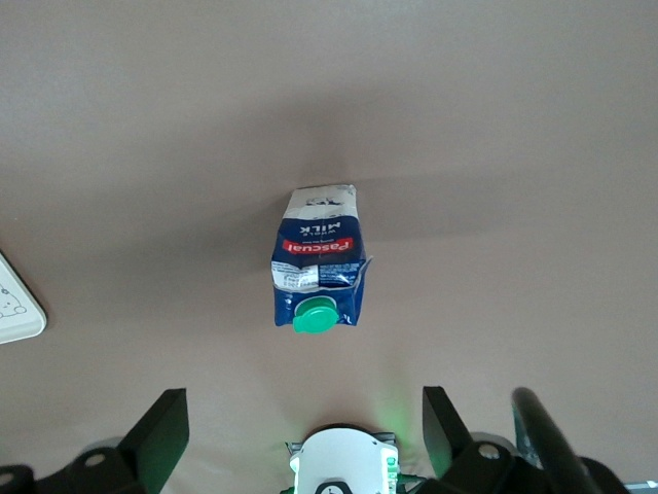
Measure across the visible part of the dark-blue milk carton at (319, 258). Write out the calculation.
True span: about 7.0 cm
Endpoints: (272, 262), (365, 256)
Apparent span = sqrt((365 - 272)^2 + (262 - 256)^2) = 93 px
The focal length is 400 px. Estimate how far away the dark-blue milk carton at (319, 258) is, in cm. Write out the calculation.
Distance from the camera = focal length * true span / apparent span = 400 * 7.0 / 93 = 30.1 cm
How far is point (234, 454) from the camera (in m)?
0.712
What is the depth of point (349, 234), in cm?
33.7
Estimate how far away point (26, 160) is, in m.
0.472
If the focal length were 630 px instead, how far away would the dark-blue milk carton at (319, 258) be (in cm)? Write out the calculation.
Distance from the camera = focal length * true span / apparent span = 630 * 7.0 / 93 = 47.4 cm
